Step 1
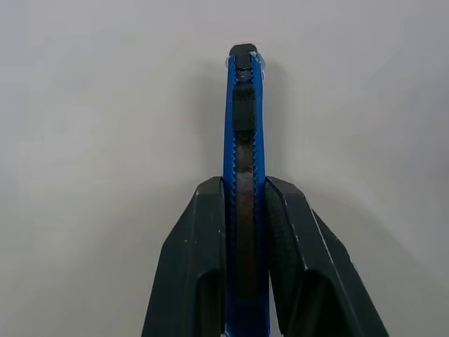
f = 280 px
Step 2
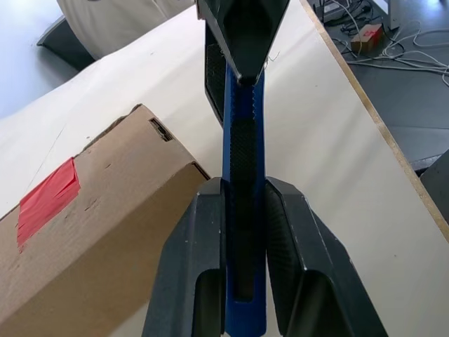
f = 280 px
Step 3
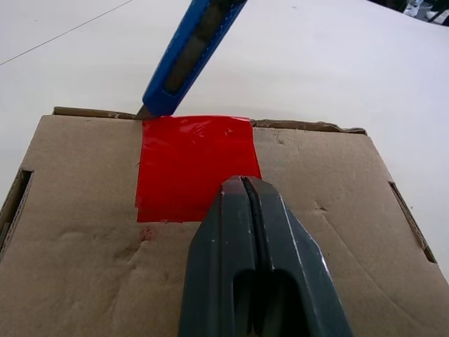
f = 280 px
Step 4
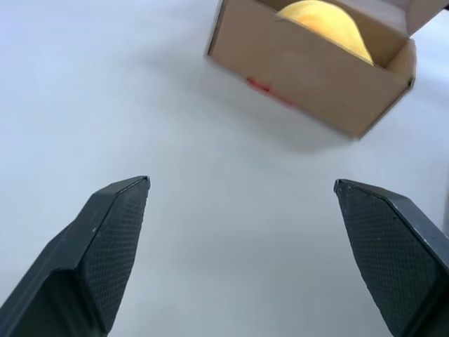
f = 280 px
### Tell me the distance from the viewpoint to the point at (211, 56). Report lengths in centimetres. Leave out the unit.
24.5

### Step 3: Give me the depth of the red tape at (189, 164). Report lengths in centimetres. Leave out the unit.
10.6

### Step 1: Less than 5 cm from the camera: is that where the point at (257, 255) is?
no

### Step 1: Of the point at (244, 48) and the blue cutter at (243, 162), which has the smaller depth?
blue cutter at (243, 162)

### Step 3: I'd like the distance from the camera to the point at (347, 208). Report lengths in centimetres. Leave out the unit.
10.4

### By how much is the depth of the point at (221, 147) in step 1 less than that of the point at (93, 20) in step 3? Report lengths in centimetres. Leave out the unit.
12.5

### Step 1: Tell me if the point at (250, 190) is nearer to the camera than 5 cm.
no

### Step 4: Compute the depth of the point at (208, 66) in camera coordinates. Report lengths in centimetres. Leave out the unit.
24.2

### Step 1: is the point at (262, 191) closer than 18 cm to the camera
yes

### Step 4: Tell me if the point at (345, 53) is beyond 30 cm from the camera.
no

